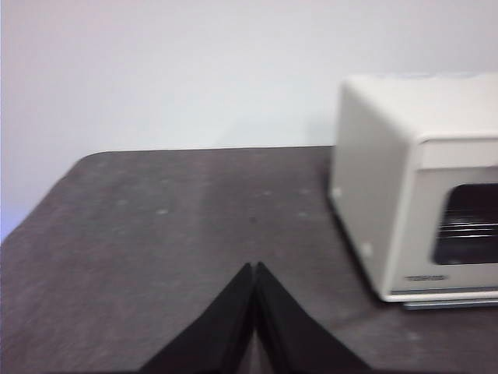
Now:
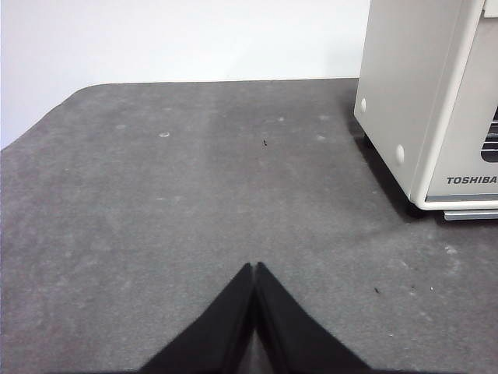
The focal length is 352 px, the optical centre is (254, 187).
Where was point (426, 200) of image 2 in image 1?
[390, 294]
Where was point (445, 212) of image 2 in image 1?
[406, 303]
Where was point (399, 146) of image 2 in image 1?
[367, 242]
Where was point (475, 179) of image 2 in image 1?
[427, 277]
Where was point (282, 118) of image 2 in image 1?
[267, 192]
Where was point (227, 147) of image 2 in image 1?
[220, 225]
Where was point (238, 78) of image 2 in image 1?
[228, 146]
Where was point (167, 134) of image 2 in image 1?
[165, 210]
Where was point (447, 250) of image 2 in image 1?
[410, 337]
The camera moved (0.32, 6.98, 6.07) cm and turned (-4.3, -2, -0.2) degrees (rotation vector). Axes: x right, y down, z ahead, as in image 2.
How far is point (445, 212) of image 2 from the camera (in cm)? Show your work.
Same point in image 1: (406, 303)
Lens distortion: small
With the camera's turn undone = (406, 303) rotated by (4.3, 2, 0.2) degrees = (417, 276)
Parallax in y = 276 − 212 = 64 px
Pixels from centre = 276 − 187 = 89 px
Depth = (focal length × move down − pixels from centre × move ahead) / parallax = (352 × 6.98 − 89 × 6.07) / 64 = (2456.96 − 540.23) / 64 = 1916.73 / 64 = 29.9 cm
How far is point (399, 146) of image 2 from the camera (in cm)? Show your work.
Same point in image 1: (367, 242)
Lens distortion: small
With the camera's turn undone = (367, 242) rotated by (4.3, 2, 0.2) degrees = (379, 216)
Parallax in y = 216 − 146 = 70 px
Pixels from centre = 216 − 187 = 29 px
Depth = (focal length × move down − pixels from centre × move ahead) / parallax = (352 × 6.98 − 29 × 6.07) / 70 = (2456.96 − 176.03) / 70 = 2280.93 / 70 = 32.6 cm
